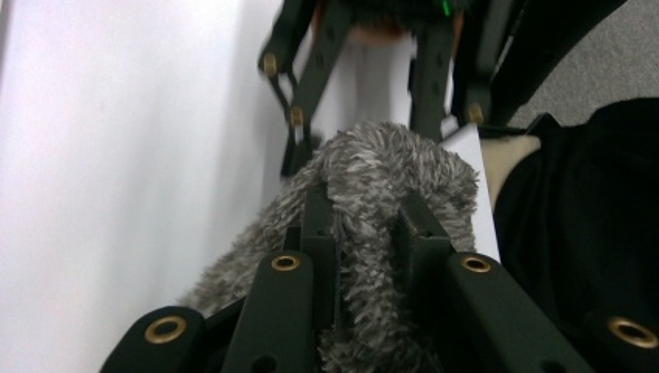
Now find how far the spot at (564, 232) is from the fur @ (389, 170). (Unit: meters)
0.245
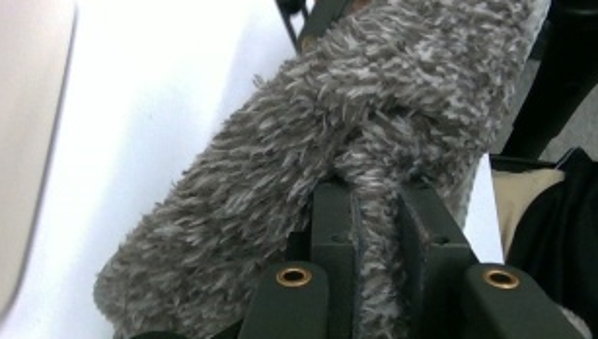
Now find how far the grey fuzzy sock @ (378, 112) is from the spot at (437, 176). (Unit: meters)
0.022
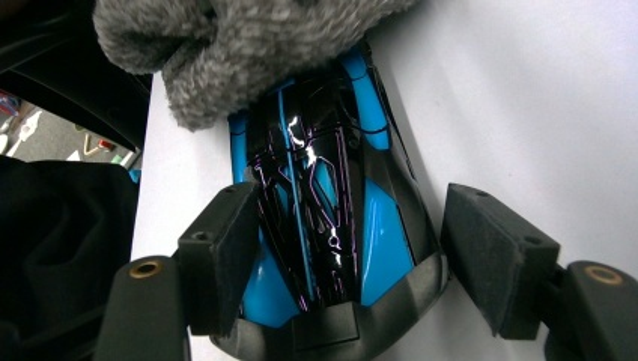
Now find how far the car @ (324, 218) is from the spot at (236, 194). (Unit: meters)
0.023
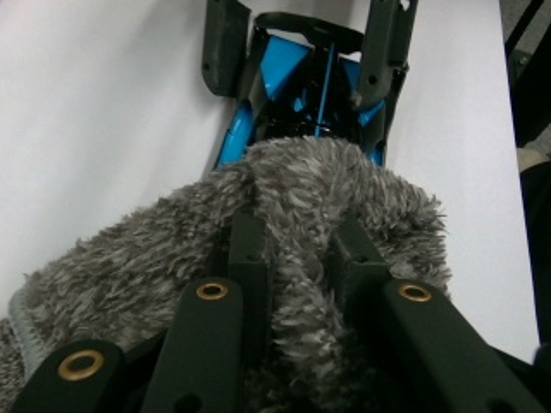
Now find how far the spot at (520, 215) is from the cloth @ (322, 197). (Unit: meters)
0.138
